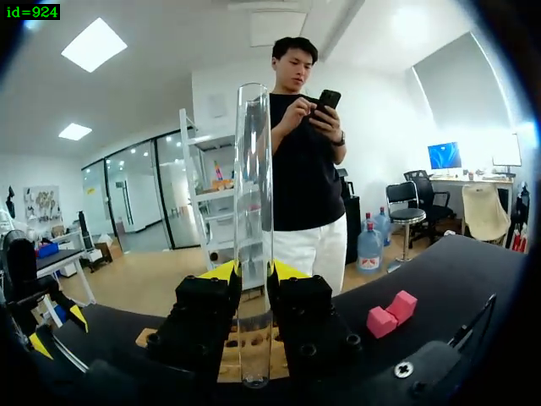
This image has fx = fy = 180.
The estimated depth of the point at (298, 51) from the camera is 54.1 centimetres.
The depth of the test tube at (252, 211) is 9.8 centimetres.
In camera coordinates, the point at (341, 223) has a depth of 70.8 centimetres.
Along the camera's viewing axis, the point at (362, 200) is 192.0 centimetres out.
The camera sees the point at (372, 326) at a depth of 17.9 centimetres.
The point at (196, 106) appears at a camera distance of 179.2 centimetres.
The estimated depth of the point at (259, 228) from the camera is 9.6 centimetres.
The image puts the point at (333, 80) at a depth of 180.9 centimetres.
